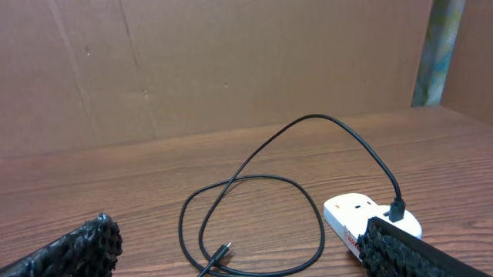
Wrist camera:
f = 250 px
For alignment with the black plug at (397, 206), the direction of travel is right.
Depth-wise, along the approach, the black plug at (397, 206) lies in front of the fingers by 12 centimetres.
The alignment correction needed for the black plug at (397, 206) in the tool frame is 15 centimetres to the right and 9 centimetres down.
